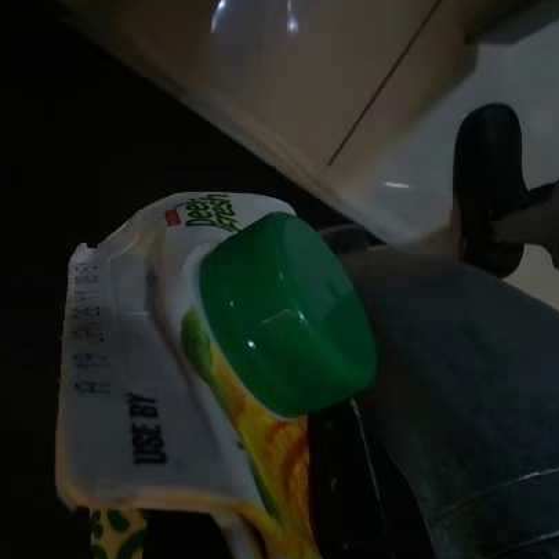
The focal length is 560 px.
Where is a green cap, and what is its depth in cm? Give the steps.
Pixel: (285, 314)
Opposite edges: (239, 234), (334, 402)
Size in the image = sqrt((334 - 239)^2 + (402 - 234)^2) = 193 px
Physical size: about 2.4 cm
Distance = focal length * physical size / size in the image = 560 * 2.4 / 193 = 7.0 cm
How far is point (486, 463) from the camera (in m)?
0.115
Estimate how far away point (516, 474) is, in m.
0.112
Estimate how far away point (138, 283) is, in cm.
8.1
